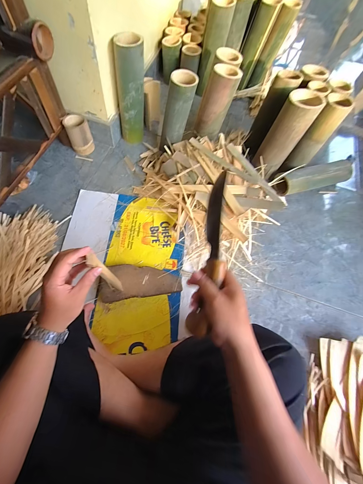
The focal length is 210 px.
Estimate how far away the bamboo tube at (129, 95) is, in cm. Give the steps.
Opposite edges: (128, 32), (132, 144)
Real size: about 41.1 cm
Size in pixels = sqrt((132 - 128)^2 + (144 - 32)^2) = 112 px
Depth = focal length * real size / size in pixels = 210 * 41.1 / 112 = 77.1 cm
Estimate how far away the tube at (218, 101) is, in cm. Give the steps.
Opposite edges: (229, 64), (201, 137)
Real size: about 27.3 cm
Size in pixels = sqrt((229 - 201)^2 + (137 - 64)^2) = 78 px
Depth = focal length * real size / size in pixels = 210 * 27.3 / 78 = 73.5 cm
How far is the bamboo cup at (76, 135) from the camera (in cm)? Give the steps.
Opposite edges: (69, 114), (86, 156)
Real size: about 17.6 cm
Size in pixels = sqrt((86 - 69)^2 + (156 - 114)^2) = 45 px
Depth = focal length * real size / size in pixels = 210 * 17.6 / 45 = 82.1 cm
